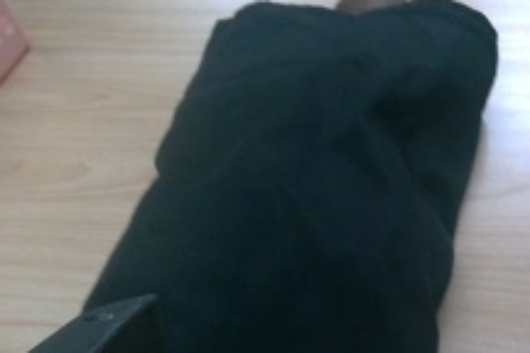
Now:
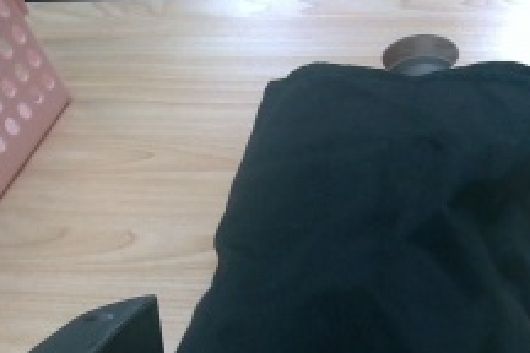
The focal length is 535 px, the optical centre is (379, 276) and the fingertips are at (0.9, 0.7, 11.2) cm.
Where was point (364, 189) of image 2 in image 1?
[291, 103]
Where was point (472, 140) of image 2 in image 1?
[393, 62]
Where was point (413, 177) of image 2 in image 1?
[336, 93]
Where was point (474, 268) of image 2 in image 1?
[387, 171]
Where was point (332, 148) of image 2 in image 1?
[266, 71]
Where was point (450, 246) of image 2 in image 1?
[365, 151]
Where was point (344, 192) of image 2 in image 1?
[273, 106]
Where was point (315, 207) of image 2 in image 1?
[245, 120]
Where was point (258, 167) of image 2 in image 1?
[201, 90]
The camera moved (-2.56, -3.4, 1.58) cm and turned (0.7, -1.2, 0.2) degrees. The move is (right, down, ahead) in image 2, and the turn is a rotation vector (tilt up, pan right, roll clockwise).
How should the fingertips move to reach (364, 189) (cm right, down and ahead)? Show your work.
Match in image 1: (291, 103)
Lens distortion: small
Corrected for the turn = (291, 103) rotated by (-0.7, 1.2, -0.2) degrees = (302, 111)
Parallax in y = 111 - 189 = -78 px
Pixels from centre = 111 - 276 = -165 px
Depth = (focal length * move down - pixels from centre * move ahead) / parallax = (535 * (-3.4) - (-165) * 1.58) / (-78) = (-1819 - (-260.7)) / (-78) = -1558.3 / (-78) = 20.0 cm
Right of the camera = (x - centre x) * depth / focal length = (364 - 379) * 20.0 / 535 = -0.6 cm
Down from the camera = (y - centre y) * depth / focal length = (189 - 276) * 20.0 / 535 = -3.3 cm
From the fingertips = (right, down, depth) - fingertips = (-0.6, -3.3, 20.0) - (0.9, 0.7, 11.2) = (-1.5, -4.0, 8.8) cm
Between the fingers? no
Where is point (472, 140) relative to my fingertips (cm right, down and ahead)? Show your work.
Match in image 1: (393, 62)
Lens distortion: small
Corrected for the turn = (393, 62) rotated by (-0.7, 1.2, -0.2) degrees = (403, 69)
Parallax in y = 69 - 140 = -71 px
Pixels from centre = 69 - 276 = -207 px
Depth = (focal length * move down - pixels from centre * move ahead) / parallax = (535 * (-3.4) - (-207) * 1.58) / (-71) = (-1819 - (-327.06)) / (-71) = -1491.94 / (-71) = 21.0 cm
Right of the camera = (x - centre x) * depth / focal length = (472 - 379) * 21.0 / 535 = 3.7 cm
Down from the camera = (y - centre y) * depth / focal length = (140 - 276) * 21.0 / 535 = -5.3 cm
From the fingertips = (right, down, depth) - fingertips = (3.7, -5.3, 21.0) - (0.9, 0.7, 11.2) = (2.8, -6.0, 9.8) cm
Between the fingers? no
